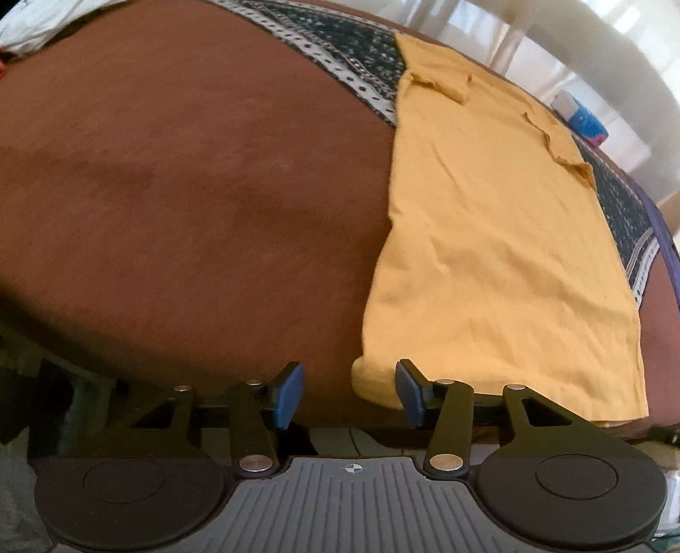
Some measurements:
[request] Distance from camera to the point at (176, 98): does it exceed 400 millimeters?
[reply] Nope.
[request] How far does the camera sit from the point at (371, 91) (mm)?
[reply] Roughly 305 millimeters.
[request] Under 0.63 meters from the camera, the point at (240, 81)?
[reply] Yep.
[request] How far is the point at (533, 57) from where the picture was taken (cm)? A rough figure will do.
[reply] Roughly 51 centimeters.
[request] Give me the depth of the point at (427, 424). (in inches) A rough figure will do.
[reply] Roughly 4 inches.
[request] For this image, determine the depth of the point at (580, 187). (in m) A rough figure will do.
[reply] Roughly 0.37 meters.
